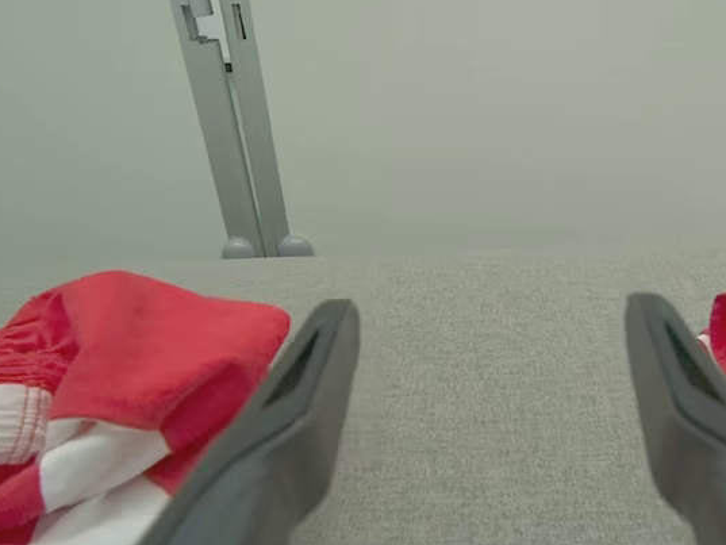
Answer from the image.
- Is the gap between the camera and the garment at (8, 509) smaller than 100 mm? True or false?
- False
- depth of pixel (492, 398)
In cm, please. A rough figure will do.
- Around 31 cm.
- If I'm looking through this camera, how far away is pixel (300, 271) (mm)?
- About 461 mm from the camera.
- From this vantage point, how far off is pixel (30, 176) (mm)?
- Maybe 829 mm.
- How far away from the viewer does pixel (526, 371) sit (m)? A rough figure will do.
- It's roughly 0.33 m from the lens.
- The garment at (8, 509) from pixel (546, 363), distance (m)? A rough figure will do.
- Somewhere around 0.23 m.
